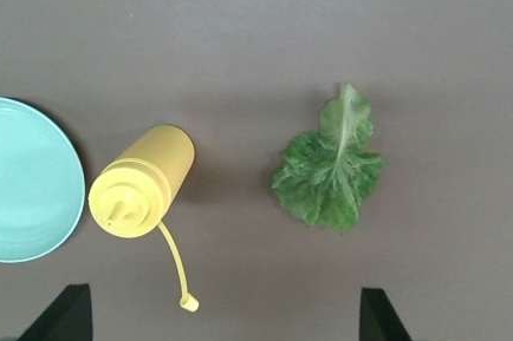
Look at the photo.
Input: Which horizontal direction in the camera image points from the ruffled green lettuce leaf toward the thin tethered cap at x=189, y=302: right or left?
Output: Left
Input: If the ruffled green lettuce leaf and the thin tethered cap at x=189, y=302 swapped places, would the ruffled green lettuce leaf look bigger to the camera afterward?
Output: Yes
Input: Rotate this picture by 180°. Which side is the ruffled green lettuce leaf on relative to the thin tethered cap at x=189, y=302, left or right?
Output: Left
